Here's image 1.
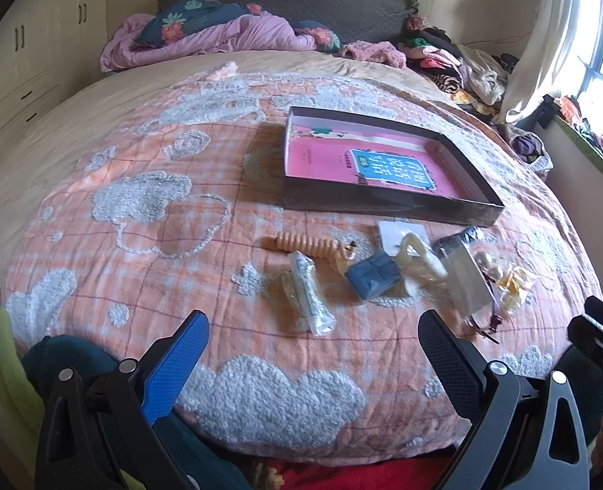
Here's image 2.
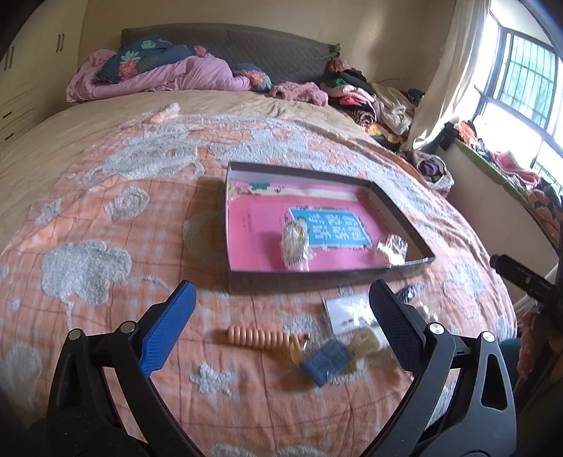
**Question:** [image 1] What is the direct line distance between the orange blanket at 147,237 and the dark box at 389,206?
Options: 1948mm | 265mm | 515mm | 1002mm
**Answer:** 265mm

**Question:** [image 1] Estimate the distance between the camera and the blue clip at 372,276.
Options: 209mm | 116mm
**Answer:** 209mm

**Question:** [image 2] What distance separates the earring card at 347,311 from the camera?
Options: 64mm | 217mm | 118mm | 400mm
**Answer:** 217mm

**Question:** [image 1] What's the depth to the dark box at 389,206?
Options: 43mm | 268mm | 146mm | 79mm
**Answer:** 268mm

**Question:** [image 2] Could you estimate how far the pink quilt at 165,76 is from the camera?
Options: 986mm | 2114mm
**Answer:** 986mm

